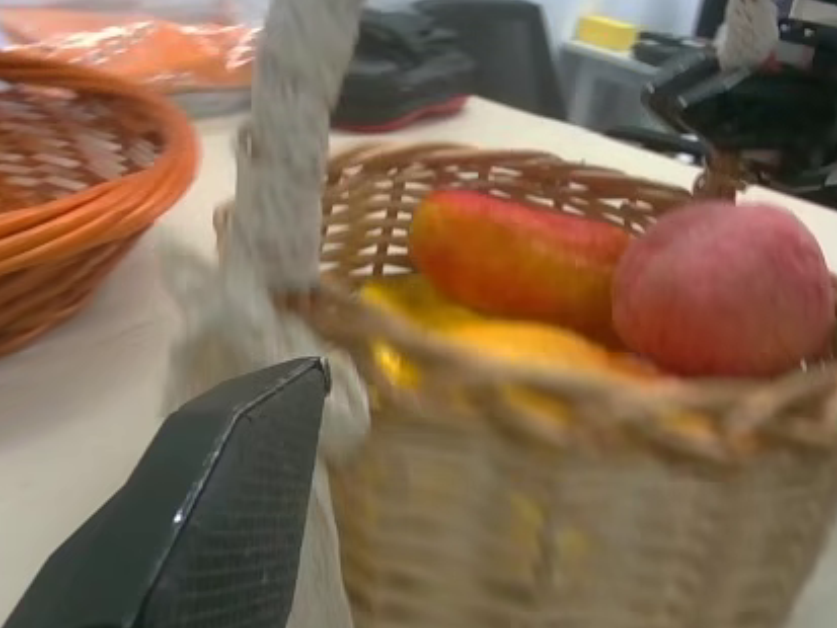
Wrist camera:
1. How broad is the peach at (724, 294)?
Around 0.062 metres across.
2. Can you tell me which is farther away, the wicker basket at (580, 552) or the peach at (724, 294)?
The peach is more distant.
3. How much distance lies between the mango at (513, 260) and the peach at (724, 294), point to point?
~0.082 metres
